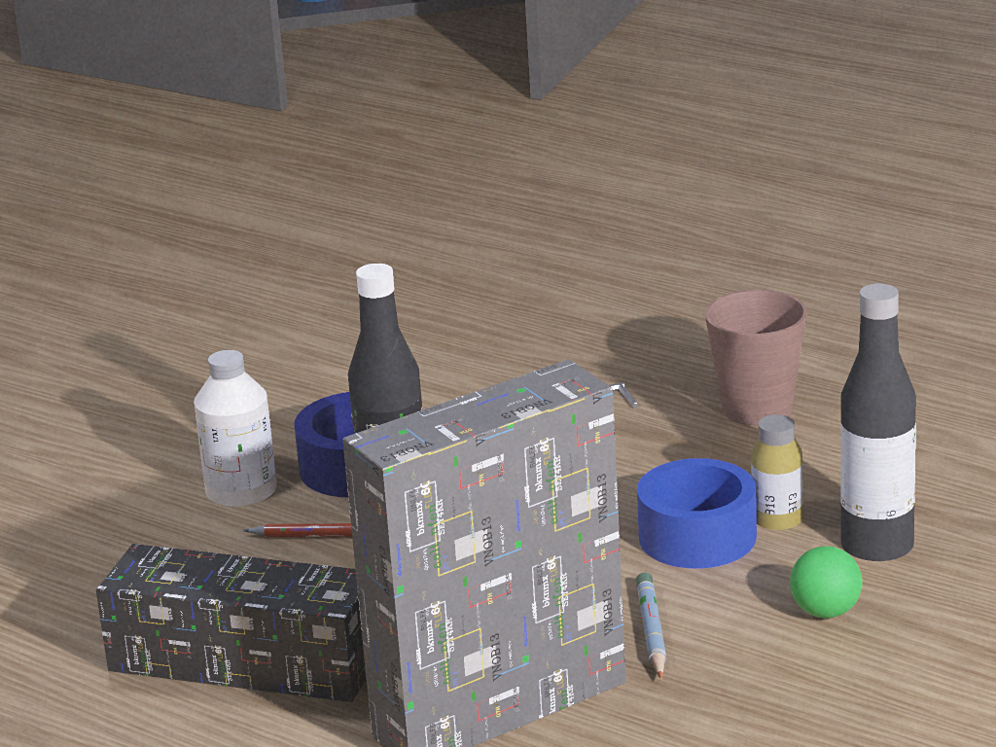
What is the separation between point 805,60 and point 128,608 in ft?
4.56

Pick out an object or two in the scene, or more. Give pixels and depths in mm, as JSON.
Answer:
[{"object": "box", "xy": [488, 558], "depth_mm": 1962}]

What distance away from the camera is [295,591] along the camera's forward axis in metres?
2.09

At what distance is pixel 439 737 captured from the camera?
6.566ft

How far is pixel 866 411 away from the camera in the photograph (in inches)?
84.95

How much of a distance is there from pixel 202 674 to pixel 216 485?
0.28 m

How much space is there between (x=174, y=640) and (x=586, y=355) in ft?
2.02

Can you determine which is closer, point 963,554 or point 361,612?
point 361,612

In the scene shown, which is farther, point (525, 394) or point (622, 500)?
point (622, 500)

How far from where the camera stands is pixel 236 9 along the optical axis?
3124mm

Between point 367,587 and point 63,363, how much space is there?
0.75 meters

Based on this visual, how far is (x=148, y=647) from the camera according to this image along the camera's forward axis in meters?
2.12

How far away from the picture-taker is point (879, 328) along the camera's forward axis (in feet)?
7.01

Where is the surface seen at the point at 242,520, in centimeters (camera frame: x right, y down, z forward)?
(-22.0, 12.7, 233.8)

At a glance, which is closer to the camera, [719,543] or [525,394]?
[525,394]

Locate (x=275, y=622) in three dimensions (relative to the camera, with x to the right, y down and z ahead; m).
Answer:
(-0.170, 0.190, 2.070)

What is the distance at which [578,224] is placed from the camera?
283.6cm

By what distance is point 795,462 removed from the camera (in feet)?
7.37
